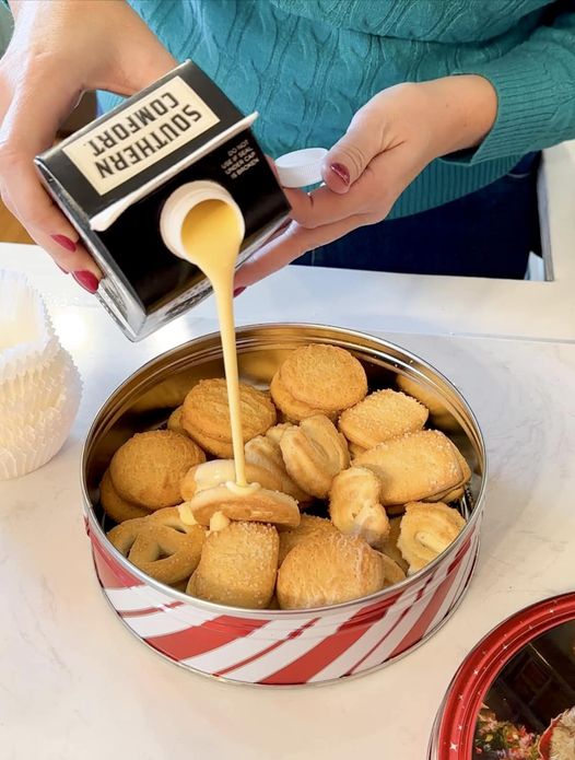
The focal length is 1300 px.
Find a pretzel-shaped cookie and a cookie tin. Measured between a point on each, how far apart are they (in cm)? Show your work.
Pretzel-shaped cookie: pixel (161, 545), depth ≈ 65.5 cm
Cookie tin: pixel (279, 630), depth ≈ 58.7 cm
Difference across the image ≈ 6.7 cm
Depth difference = 65.5 - 58.7 = 6.8 cm
Distance = √(difference across the image² + depth difference²) = √(6.7² + 6.8²) = 9.5 cm
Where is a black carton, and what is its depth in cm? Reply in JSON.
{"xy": [143, 182], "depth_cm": 53.4}
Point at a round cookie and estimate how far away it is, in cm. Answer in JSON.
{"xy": [329, 572], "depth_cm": 61.4}
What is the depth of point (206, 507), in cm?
64.1
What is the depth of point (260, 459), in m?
0.68
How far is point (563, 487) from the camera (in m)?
0.73
